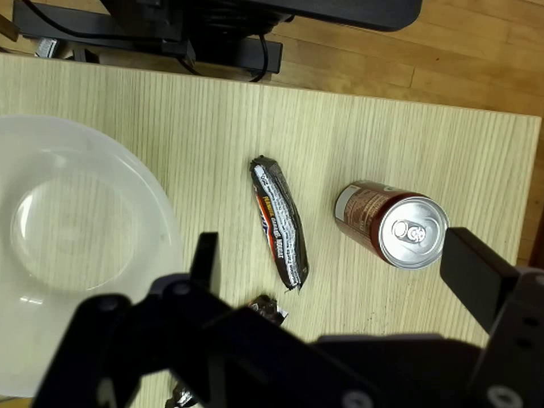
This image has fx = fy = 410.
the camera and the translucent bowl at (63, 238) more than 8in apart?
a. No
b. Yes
b
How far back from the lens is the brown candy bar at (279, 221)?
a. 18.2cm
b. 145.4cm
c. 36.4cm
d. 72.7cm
c
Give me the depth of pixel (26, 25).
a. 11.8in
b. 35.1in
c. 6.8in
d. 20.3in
b
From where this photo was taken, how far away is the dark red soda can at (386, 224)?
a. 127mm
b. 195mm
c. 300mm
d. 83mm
c
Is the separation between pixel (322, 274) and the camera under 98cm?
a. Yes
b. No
a
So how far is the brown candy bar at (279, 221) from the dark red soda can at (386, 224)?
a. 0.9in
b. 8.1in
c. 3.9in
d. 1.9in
c
